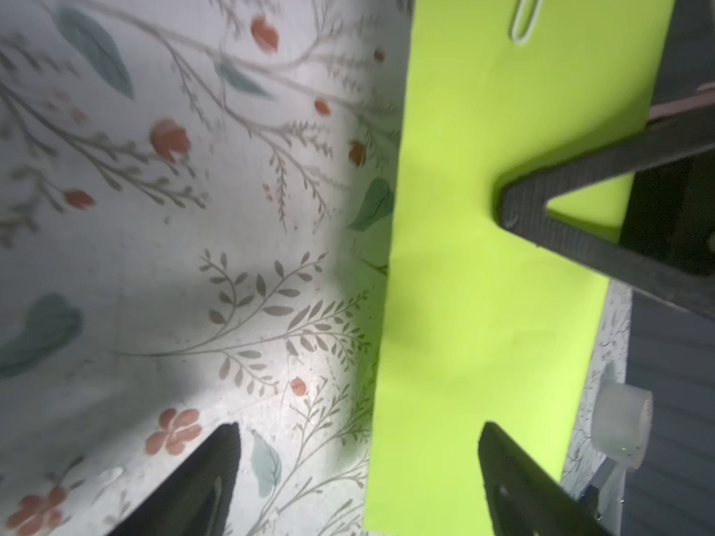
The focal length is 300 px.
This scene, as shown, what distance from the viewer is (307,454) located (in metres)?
0.141

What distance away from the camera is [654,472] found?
55.1 centimetres

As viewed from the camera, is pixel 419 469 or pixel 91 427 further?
pixel 419 469

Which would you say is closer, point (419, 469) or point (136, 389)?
point (136, 389)

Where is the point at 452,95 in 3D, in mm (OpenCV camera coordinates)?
(34, -59, 109)

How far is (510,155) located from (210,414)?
144 mm

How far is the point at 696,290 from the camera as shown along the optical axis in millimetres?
99

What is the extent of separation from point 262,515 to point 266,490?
1.0 centimetres

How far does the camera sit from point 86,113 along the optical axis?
8.6cm

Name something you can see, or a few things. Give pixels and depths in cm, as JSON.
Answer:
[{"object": "clip", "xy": [525, 20], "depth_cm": 10.2}]

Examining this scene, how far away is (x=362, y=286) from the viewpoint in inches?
6.03

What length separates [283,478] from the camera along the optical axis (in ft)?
0.440

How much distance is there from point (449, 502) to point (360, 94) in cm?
18.2

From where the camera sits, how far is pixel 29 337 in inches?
3.26

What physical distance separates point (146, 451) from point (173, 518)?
0.168 feet

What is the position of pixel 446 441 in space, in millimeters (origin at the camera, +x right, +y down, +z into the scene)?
(39, 71, 133)

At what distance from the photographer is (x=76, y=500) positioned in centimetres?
9.2

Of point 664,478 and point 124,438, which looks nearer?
point 124,438
